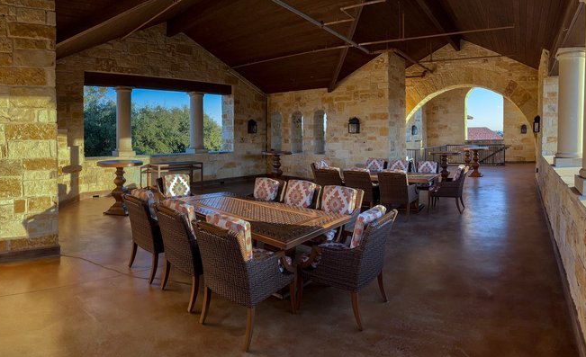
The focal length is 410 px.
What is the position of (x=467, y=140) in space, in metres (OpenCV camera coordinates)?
(7.53, -1.64, 17.94)

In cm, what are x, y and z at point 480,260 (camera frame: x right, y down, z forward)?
(197, 86, 440)

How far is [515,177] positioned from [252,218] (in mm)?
10613

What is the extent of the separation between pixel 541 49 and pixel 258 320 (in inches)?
329

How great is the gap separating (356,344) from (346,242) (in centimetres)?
207

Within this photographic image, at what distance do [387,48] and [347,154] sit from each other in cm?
280

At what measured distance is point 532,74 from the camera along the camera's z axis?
35.8 feet

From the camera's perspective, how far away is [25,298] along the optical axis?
3.35 m

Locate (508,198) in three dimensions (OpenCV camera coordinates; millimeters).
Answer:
(4318, 396, 8378)

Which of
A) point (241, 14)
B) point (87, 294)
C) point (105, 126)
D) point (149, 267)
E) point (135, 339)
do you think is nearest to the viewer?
point (135, 339)

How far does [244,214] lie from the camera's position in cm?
379

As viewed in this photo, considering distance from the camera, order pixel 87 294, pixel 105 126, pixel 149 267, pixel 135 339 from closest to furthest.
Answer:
pixel 135 339
pixel 87 294
pixel 149 267
pixel 105 126

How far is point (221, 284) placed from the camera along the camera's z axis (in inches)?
109

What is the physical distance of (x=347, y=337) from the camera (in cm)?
273

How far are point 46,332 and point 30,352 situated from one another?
0.26m

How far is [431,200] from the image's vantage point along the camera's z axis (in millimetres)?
8020

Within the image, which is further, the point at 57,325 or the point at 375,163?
the point at 375,163

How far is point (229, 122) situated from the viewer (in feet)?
38.2

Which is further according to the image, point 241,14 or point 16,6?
point 241,14

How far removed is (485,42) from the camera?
34.3 feet

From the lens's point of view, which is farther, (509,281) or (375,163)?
(375,163)

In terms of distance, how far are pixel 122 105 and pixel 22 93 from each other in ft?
17.4

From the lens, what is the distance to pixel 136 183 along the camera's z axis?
973cm
